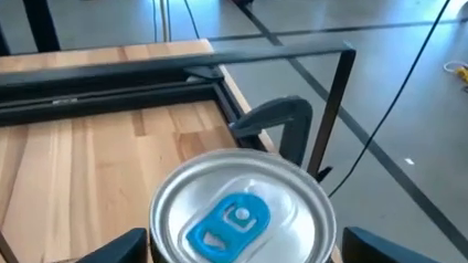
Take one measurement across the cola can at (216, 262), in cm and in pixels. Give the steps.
Actual span ≈ 4.7 cm
Opposite edges: (153, 262), (327, 262)
Apparent span = 327 − 153 = 174 px
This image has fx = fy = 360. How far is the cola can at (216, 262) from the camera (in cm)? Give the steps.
Distance = focal length × actual span / apparent span = 360 × 4.7 / 174 = 9.7 cm
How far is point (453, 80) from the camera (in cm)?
229.4
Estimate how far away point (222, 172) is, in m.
0.116
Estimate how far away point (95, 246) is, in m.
0.303
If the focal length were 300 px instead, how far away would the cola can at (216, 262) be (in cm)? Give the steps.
Distance = focal length × actual span / apparent span = 300 × 4.7 / 174 = 8.1 cm
